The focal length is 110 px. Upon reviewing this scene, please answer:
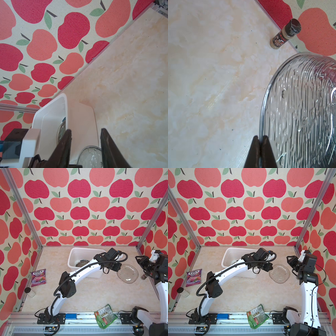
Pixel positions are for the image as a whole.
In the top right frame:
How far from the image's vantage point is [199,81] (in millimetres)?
281

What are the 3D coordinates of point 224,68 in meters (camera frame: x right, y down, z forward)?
(-0.074, -0.039, 0.307)

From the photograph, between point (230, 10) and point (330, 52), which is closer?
point (230, 10)

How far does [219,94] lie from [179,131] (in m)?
0.104

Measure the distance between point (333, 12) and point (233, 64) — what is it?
1.106ft

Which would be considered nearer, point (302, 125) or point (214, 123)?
point (302, 125)

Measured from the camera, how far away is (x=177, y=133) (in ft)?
0.827

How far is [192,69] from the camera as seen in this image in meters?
0.279

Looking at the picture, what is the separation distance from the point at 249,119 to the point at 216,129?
86 mm

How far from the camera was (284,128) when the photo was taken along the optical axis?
0.115m

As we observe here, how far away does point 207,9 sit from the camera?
31.6 cm

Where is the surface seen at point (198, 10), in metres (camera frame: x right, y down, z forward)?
(-0.143, -0.187, 0.307)

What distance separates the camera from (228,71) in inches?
12.23

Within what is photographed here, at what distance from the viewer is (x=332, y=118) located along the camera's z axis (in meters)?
0.143

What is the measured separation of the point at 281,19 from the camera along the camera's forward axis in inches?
17.49

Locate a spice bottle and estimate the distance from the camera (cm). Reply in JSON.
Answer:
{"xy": [285, 34], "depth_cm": 31.1}

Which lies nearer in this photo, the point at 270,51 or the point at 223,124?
the point at 223,124

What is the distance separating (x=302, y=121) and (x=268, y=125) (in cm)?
4.4
